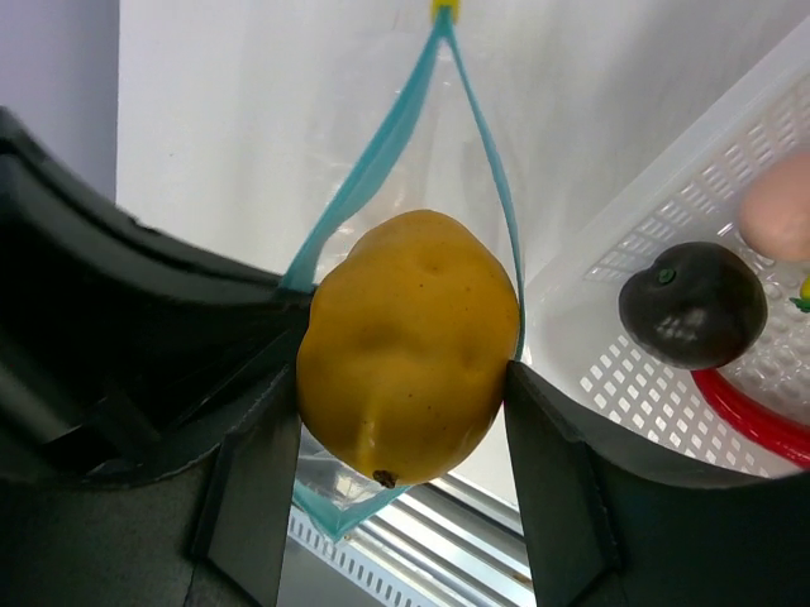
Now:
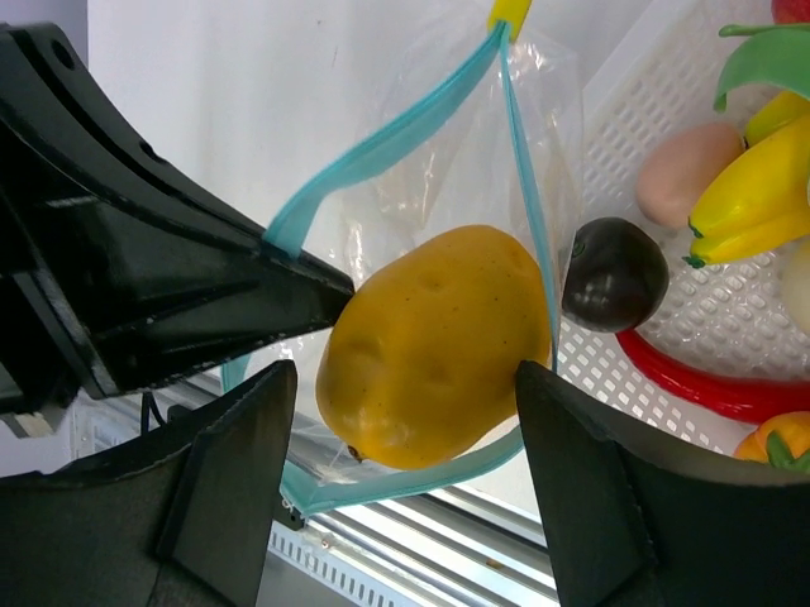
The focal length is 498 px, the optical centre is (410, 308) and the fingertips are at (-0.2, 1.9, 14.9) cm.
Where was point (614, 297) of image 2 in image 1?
[703, 334]
